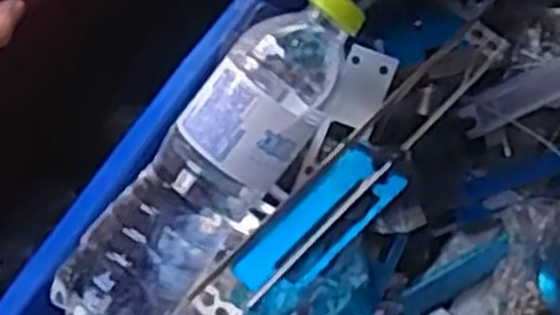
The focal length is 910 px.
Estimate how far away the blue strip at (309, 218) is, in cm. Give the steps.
Endpoints: (242, 285), (391, 154)
True size ≈ 11.4 cm
Apparent size = √((391 - 242)² + (285 - 154)²) = 198 px
Depth = focal length × true size / apparent size = 910 × 11.4 / 198 = 52.4 cm
